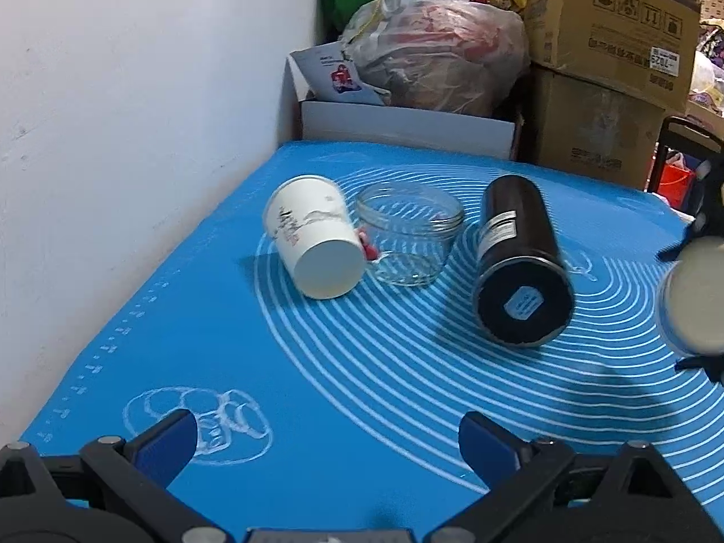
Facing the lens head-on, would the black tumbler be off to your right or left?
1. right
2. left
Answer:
2. left
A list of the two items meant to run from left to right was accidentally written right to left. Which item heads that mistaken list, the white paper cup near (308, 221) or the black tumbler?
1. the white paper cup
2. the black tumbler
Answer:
2. the black tumbler
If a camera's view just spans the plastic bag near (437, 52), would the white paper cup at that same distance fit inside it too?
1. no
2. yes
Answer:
2. yes
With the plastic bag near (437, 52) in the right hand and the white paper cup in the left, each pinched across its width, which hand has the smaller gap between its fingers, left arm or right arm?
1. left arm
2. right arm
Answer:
1. left arm
